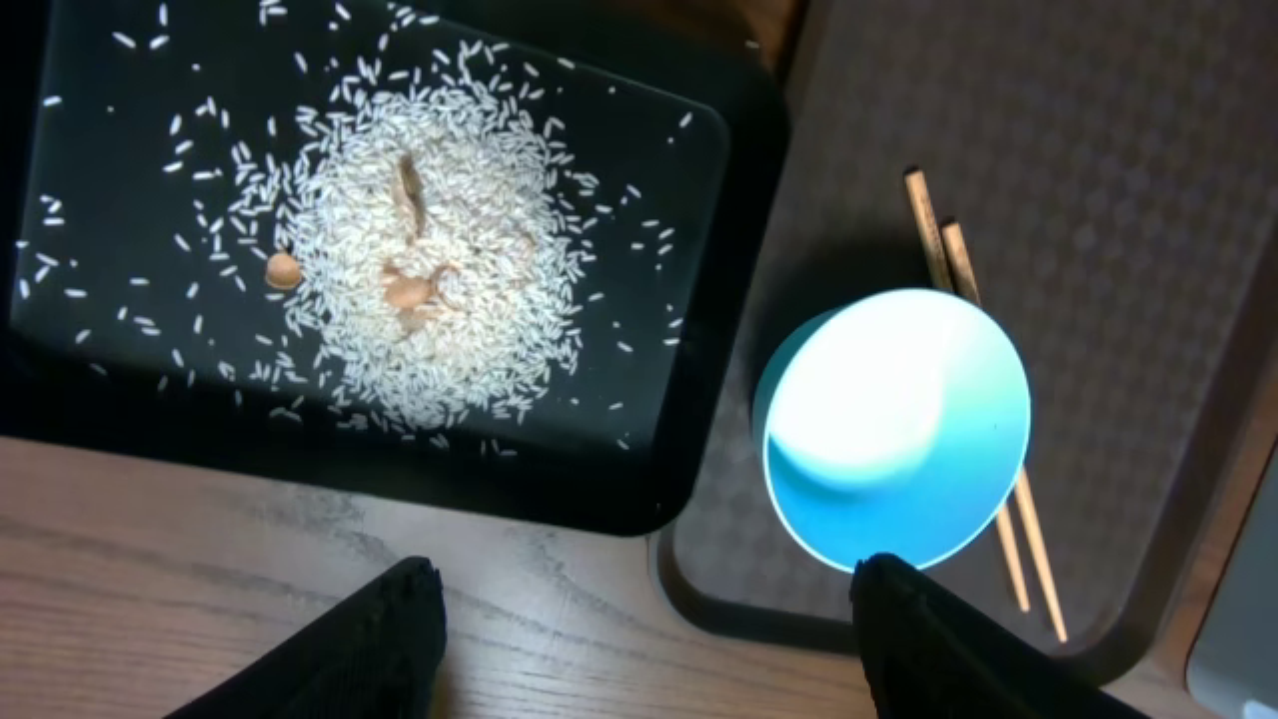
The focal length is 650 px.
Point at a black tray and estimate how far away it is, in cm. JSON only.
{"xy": [86, 156], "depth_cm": 23.2}
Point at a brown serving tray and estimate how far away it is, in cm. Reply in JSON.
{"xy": [1081, 116], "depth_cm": 30.8}
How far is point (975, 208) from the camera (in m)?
0.304
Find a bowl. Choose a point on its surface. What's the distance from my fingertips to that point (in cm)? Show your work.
Where the fingertips would meet: at (636, 590), depth ≈ 9.5 cm
Bowl: at (893, 386), depth ≈ 30.5 cm
Ahead = object depth - fingertip depth = 30.5 - 9.5 = 21.0 cm
Right of the fingertips ≈ 11.9 cm
Down from the fingertips ≈ -2.2 cm
Total distance = √(ahead² + right² + down²) = √(21.0² + 11.9² + (-2.2)²) = 24.2 cm
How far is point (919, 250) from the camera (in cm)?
30.2
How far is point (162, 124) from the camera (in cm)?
23.4
